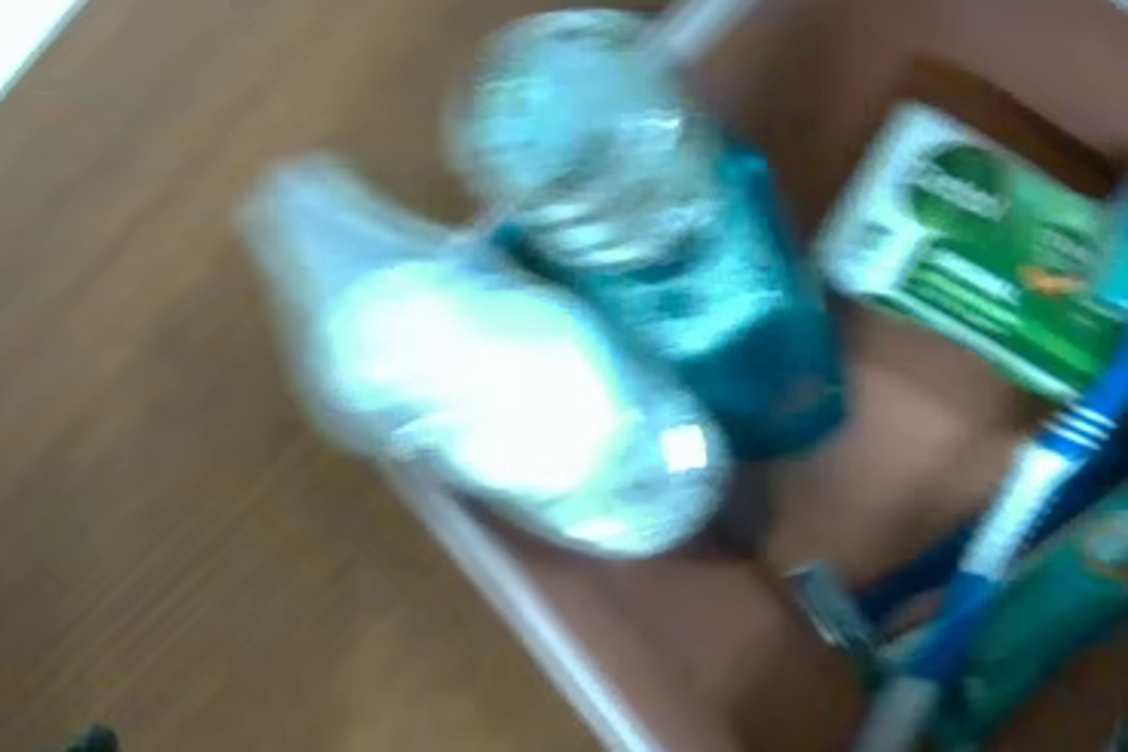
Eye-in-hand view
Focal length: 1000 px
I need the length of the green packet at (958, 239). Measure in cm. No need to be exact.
8 cm
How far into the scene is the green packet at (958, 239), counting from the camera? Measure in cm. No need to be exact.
27 cm
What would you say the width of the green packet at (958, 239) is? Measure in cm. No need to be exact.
5 cm
